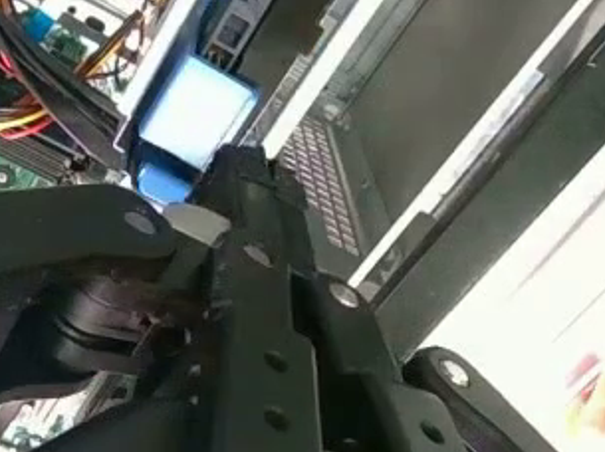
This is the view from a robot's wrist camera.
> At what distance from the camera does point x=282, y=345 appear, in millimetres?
approx. 95 mm
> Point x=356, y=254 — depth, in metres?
approx. 0.259 m
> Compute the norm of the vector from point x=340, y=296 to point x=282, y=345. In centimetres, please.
approx. 3.9 cm
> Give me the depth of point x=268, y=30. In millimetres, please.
approx. 202 mm
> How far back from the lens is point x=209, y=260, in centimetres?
approx. 12.0 cm
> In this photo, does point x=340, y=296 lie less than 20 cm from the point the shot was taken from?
yes
